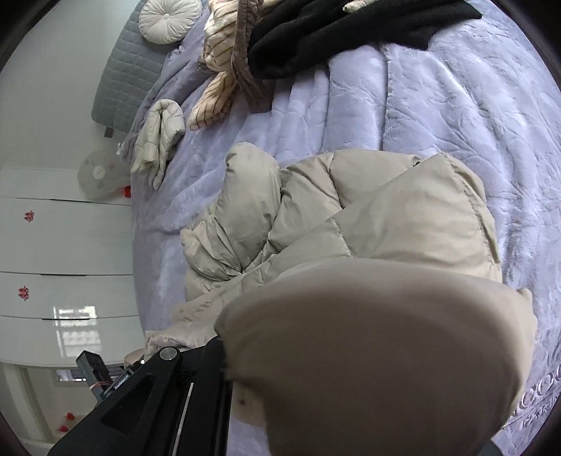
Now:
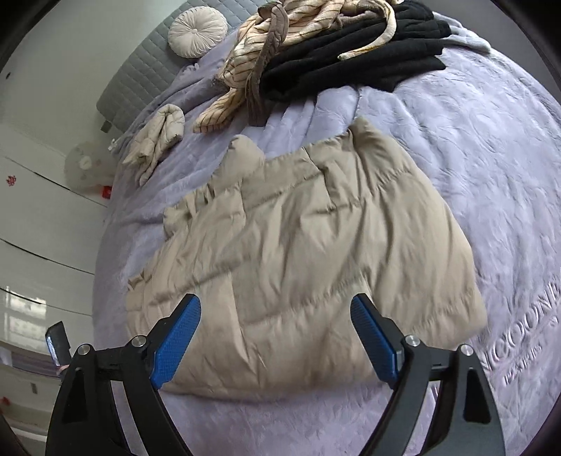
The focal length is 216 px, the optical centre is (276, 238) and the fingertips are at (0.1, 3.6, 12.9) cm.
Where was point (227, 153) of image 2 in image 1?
[227, 177]
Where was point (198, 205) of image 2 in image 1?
[212, 240]
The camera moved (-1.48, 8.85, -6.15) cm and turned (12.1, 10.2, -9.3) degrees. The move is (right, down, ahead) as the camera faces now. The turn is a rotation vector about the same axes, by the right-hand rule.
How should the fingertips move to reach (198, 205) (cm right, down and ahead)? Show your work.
Same point in image 1: (212, 240)
Lens distortion: small
Corrected for the turn = (212, 240) rotated by (-12.1, -10.2, 9.3) degrees = (162, 273)
Disparity in y = 273 - 205 = 68 px
Pixels from centre = 273 - 238 = 35 px
Depth = (focal length · move down - pixels from centre · move ahead) / disparity = (216 · 8.85 - 35 · (-6.15)) / 68 = (1911.6 - (-215.25)) / 68 = 2126.85 / 68 = 31.3 cm
Right of the camera ≈ -12.0 cm
Down from the camera ≈ -5.2 cm
From the fingertips = (right, down, depth) - fingertips = (-12.0, -5.2, 31.3) - (0.1, 3.6, 12.9) = (-12.1, -8.8, 18.4) cm
If I closed now, would that point be between the fingertips? no
